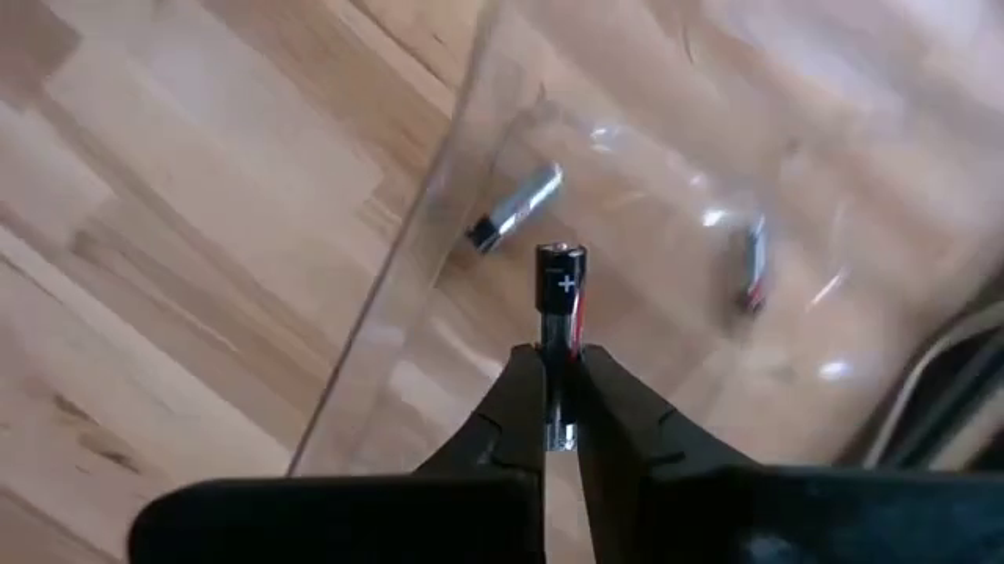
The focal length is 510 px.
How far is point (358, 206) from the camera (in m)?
0.235
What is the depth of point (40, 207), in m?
0.228
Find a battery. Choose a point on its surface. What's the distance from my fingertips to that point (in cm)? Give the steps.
Where the fingertips would meet: pixel (560, 369), depth ≈ 10.9 cm
Battery: pixel (496, 224), depth ≈ 22.7 cm
Forward = object depth - fingertip depth = 22.7 - 10.9 = 11.8 cm
Right of the fingertips ≈ -1.7 cm
Down from the fingertips ≈ -4.4 cm
Distance = sqrt(forward^2 + right^2 + down^2) = sqrt(11.8^2 + (-1.7)^2 + (-4.4)^2) = 12.7 cm
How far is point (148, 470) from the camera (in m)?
0.236
